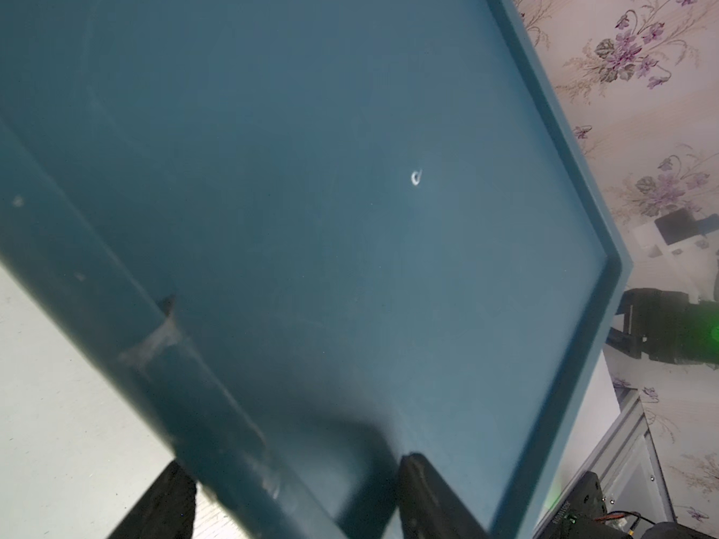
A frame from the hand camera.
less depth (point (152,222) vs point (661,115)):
point (152,222)
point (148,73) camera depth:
69 mm
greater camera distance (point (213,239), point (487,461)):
point (487,461)
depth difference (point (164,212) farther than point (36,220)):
21 mm
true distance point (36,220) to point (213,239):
33 mm
